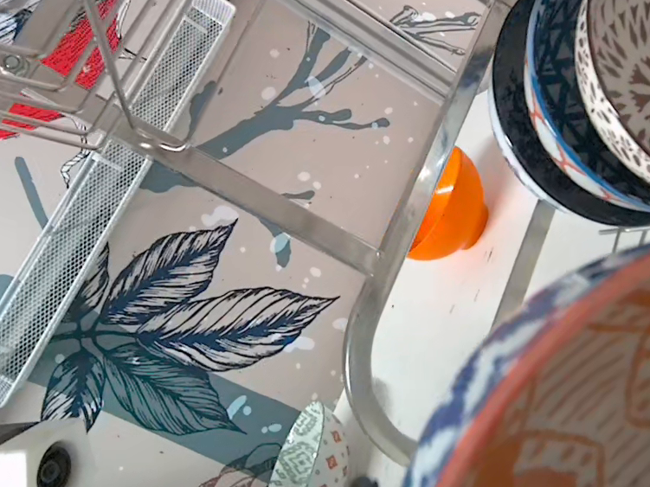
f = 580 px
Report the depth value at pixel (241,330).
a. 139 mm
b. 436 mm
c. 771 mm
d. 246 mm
c. 771 mm
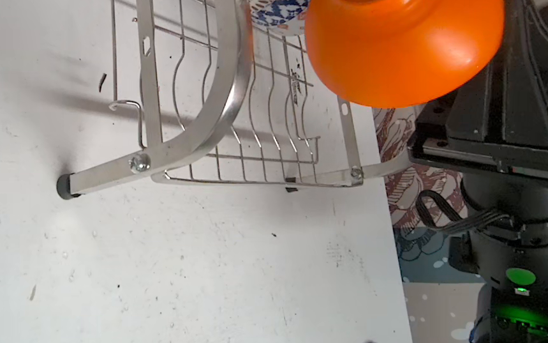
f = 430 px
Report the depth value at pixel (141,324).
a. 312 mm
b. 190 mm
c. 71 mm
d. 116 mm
a. 312 mm
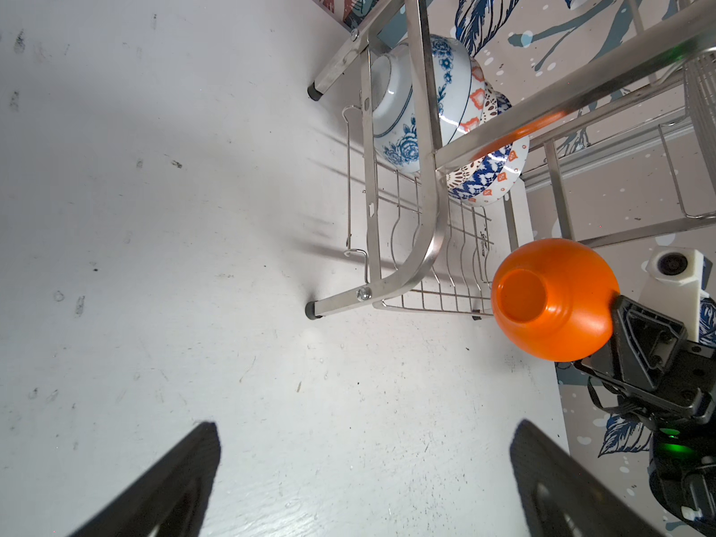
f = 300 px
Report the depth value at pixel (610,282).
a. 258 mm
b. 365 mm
a. 258 mm
